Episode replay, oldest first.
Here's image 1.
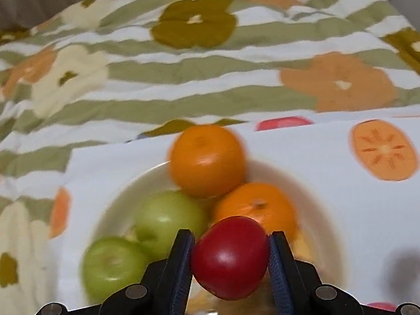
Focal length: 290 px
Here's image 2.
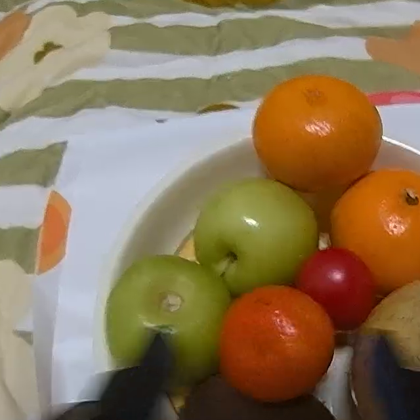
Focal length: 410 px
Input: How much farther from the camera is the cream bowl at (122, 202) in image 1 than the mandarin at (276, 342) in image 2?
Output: 3.8 in
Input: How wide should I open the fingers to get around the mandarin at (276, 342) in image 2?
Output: 1.5 in
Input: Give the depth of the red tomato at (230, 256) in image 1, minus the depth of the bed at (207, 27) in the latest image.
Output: -20.3 in
